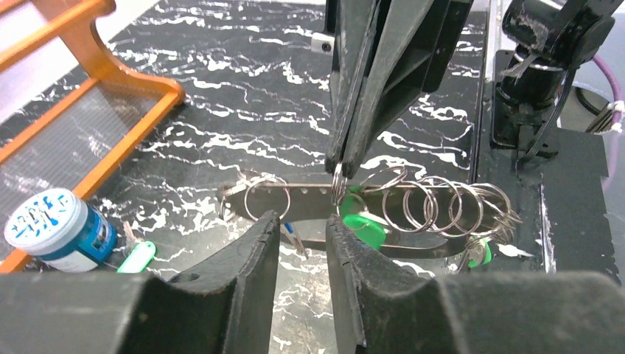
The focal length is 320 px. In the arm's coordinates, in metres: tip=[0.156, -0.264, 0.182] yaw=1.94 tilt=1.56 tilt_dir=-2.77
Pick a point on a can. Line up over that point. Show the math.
Can: pixel (57, 228)
Going straight down, the gripper lands at: (322, 319)
Error right in the picture ≈ -0.233 m
Error up in the picture ≈ 0.065 m
Picture right, in the arm's axes = (cos(yaw), sin(yaw)) = (cos(1.94), sin(1.94)) = (-0.361, 0.933)
Picture up, in the arm's axes = (-sin(yaw), cos(yaw)) = (-0.933, -0.361)
Move = error right × picture right + error up × picture up = -0.233 × (-0.361, 0.933) + 0.065 × (-0.933, -0.361) = (0.023, -0.241) m
New position = tip + move = (0.156, -0.264) + (0.023, -0.241) = (0.179, -0.505) m
Distance to move = √(0.023² + (-0.241)²) = 0.242 m
Lined up already (within 0.02 m)? 0.242 ≥ 0.02, so no
